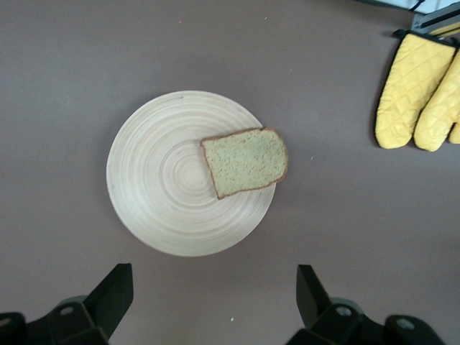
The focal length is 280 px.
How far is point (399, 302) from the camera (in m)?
0.696
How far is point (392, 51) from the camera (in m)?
0.566
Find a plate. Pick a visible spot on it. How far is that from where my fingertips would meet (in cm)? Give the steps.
Where the fingertips would meet: at (214, 281), depth ≈ 16.4 cm
Plate: at (162, 192), depth ≈ 52.0 cm
Ahead = object depth - fingertip depth = 52.0 - 16.4 = 35.6 cm
Right of the fingertips ≈ -12.1 cm
Down from the fingertips ≈ -3.1 cm
Straight-line distance = √(ahead² + right² + down²) = √(35.6² + (-12.1)² + (-3.1)²) = 37.7 cm
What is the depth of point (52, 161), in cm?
48.5
